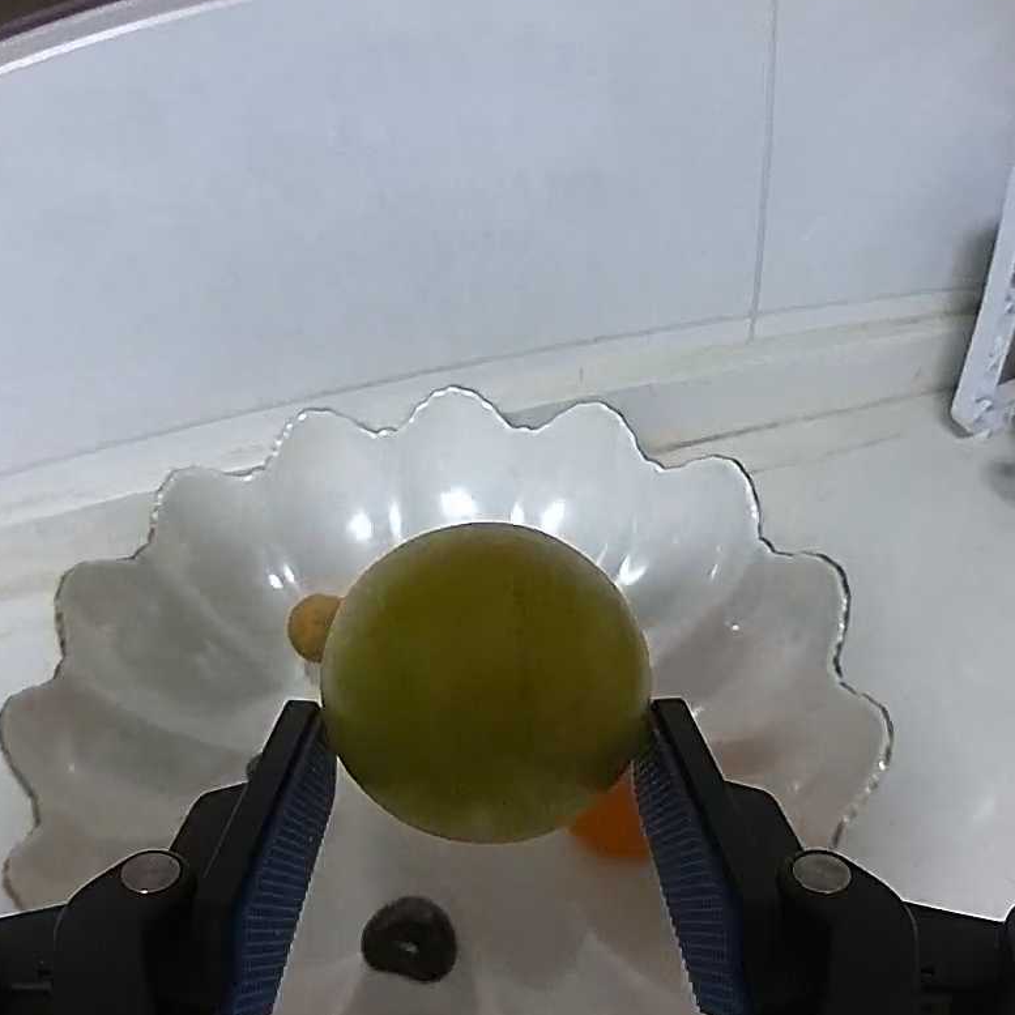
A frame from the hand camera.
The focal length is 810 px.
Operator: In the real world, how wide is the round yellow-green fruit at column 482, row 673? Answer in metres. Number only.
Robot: 0.044
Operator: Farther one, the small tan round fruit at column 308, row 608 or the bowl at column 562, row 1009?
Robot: small tan round fruit
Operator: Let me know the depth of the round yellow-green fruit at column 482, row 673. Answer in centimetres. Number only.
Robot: 9.7
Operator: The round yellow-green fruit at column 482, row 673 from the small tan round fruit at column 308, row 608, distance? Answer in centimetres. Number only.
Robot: 22.8
